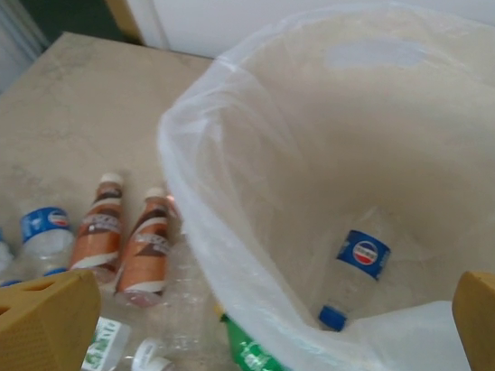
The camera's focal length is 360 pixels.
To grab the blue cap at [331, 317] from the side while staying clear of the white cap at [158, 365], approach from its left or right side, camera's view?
right
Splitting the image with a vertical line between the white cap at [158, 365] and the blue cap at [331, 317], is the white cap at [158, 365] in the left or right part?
left
